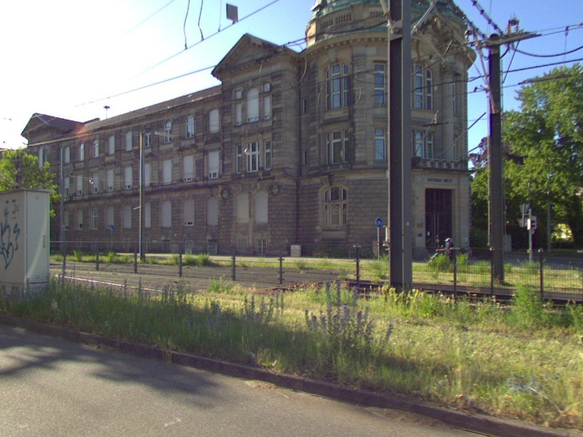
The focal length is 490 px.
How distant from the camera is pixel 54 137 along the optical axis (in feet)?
214

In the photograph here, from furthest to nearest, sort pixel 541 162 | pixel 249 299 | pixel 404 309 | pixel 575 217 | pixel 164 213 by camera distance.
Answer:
pixel 541 162 → pixel 575 217 → pixel 164 213 → pixel 249 299 → pixel 404 309

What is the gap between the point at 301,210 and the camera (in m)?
43.2

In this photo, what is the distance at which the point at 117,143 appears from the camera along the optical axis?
5751cm

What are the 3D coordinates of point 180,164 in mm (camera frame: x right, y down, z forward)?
(-11664, -5626, 50902)

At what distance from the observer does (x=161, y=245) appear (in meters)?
52.6

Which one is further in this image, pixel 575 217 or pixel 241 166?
pixel 575 217

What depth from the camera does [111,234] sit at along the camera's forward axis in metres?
58.0

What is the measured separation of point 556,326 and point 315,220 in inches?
1336

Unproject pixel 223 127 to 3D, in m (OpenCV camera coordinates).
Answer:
(-6.46, -8.38, 46.36)

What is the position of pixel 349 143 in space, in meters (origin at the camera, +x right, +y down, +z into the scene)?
(5.25, -6.77, 47.28)

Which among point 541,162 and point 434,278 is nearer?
point 434,278

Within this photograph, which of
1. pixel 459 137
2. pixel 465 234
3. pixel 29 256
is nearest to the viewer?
pixel 29 256

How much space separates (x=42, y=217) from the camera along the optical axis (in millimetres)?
8475

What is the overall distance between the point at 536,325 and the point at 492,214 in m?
8.40

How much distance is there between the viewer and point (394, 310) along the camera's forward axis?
928 centimetres

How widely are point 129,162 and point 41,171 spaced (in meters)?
11.6

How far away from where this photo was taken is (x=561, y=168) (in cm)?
6069

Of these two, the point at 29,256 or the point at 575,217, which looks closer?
the point at 29,256

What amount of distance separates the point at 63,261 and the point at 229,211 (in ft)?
122

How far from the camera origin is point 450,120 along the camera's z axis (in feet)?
141

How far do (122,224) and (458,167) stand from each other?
36.8m

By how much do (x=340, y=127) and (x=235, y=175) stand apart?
10.7 meters
